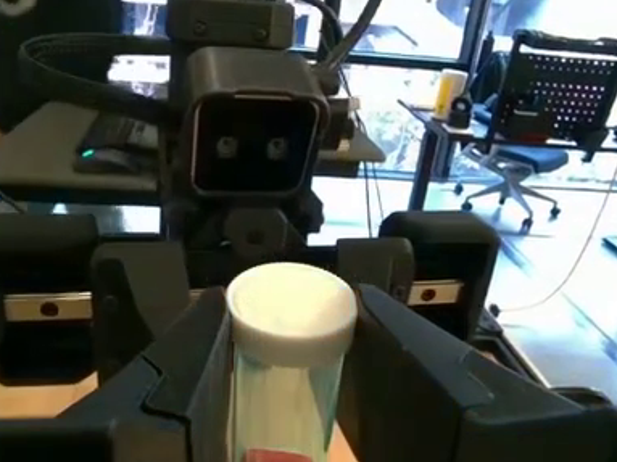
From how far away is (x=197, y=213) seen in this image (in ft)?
0.60

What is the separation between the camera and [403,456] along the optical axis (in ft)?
0.25

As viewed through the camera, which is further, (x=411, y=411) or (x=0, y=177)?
(x=0, y=177)

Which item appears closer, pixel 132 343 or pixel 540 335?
pixel 132 343

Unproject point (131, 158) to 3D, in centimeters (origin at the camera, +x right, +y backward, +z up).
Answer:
(-33.9, -95.9, 13.8)

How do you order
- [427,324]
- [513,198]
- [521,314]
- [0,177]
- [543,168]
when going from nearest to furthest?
1. [427,324]
2. [0,177]
3. [521,314]
4. [543,168]
5. [513,198]

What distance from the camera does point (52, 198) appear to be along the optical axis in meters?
0.89

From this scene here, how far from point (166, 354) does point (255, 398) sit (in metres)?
0.03

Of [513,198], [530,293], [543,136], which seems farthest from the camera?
[513,198]

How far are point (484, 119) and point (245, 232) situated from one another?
2442mm

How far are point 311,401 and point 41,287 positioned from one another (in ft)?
0.37

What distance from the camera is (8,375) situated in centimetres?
16.7

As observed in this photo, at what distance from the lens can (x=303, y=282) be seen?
0.10m

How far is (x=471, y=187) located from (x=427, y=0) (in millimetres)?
1294

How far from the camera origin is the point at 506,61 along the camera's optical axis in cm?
217.4

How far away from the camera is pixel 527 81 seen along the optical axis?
2175 mm

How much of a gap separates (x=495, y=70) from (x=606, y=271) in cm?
137.6

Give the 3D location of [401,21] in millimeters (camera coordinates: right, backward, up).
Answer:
(613, -3554, 1404)

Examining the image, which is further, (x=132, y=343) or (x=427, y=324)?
(x=132, y=343)

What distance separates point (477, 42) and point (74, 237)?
3894mm

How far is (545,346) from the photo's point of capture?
230.4cm

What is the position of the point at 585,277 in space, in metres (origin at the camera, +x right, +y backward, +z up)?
(1.440, -2.932, -0.244)

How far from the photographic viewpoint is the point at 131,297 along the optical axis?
0.15 metres
